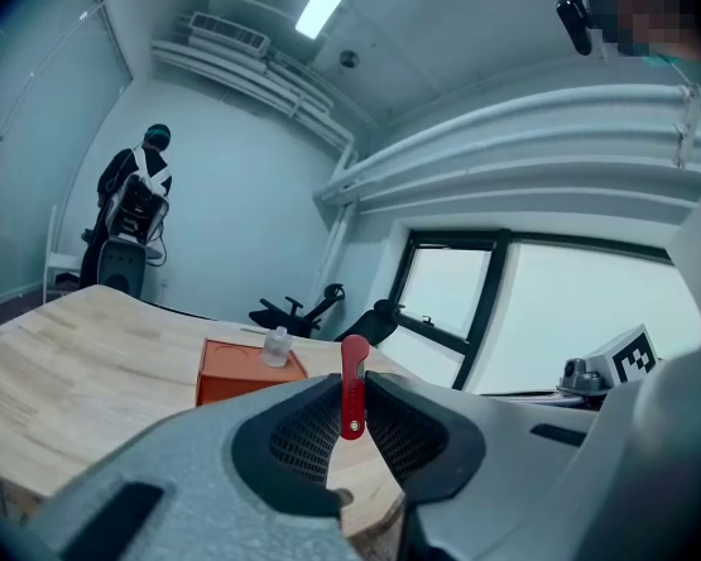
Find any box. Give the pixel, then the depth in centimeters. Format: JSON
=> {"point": [244, 370], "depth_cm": 36}
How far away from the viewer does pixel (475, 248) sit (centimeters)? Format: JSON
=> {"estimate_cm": 135}
